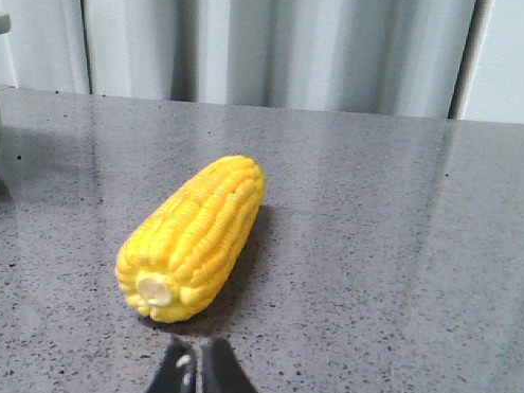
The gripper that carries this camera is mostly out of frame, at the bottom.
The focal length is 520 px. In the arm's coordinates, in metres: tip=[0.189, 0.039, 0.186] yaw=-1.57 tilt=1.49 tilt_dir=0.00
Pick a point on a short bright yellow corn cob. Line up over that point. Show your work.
Short bright yellow corn cob: pixel (177, 258)
Where the gripper would land: below the image
Gap right in the image: about -0.007 m
Gap up in the image: about 0.112 m
Image right, in the arm's axes = (cos(yaw), sin(yaw)) = (cos(-1.57), sin(-1.57)) = (0.001, -1.000)
Image up, in the arm's axes = (-sin(yaw), cos(yaw)) = (1.000, 0.001)
Move = gap right * image right + gap up * image up = -0.007 * (0.001, -1.000) + 0.112 * (1.000, 0.001) = (0.112, 0.007) m
Target = tip + move = (0.189, 0.039) + (0.112, 0.007) = (0.301, 0.046) m
Distance to move = sqrt(0.112^2 + 0.007^2) = 0.112 m
Lined up to begin with (within 0.02 m)? 0.112 >= 0.02, so no
